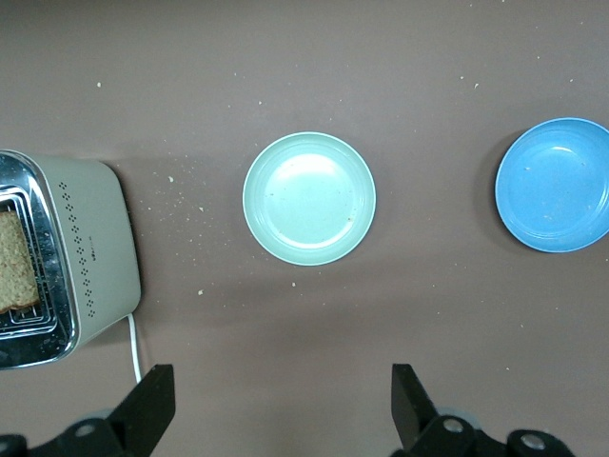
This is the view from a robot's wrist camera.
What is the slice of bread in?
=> The toaster
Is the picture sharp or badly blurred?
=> Fairly sharp
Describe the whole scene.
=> A view from above shows a grey-brown surface scattered with crumbs. A pale toaster with bread in it is at the left, with a pale green plate near the middle and a blue plate at the right. Two dark gripper fingers reach in from the bottom edge.
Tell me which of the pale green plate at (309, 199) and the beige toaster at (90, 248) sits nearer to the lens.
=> the beige toaster
